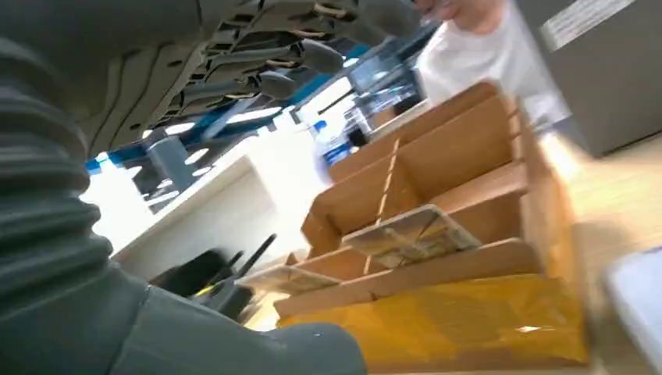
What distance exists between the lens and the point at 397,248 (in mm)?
158

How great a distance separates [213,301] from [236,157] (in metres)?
0.22

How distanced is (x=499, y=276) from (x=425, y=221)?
0.05m

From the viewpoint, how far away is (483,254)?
0.492 ft

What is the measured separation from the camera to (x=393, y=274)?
0.580ft

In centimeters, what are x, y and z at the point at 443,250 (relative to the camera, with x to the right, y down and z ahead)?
(4.9, 2.7, 15.7)

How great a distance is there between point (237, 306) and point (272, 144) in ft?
0.86

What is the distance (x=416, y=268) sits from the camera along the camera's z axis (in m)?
0.17

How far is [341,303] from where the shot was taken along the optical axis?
206 mm

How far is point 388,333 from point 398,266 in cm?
4.5

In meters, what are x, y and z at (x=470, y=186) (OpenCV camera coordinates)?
(0.098, -0.006, 0.251)

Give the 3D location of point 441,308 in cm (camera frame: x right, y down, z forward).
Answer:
(5.2, 5.9, 17.0)

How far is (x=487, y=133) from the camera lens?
0.24m

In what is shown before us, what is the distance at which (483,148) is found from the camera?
9.65 inches

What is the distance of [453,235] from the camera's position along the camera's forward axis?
5.71 inches

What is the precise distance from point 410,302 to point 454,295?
25mm

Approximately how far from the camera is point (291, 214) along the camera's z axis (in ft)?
1.79

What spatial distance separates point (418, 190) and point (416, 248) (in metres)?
0.12
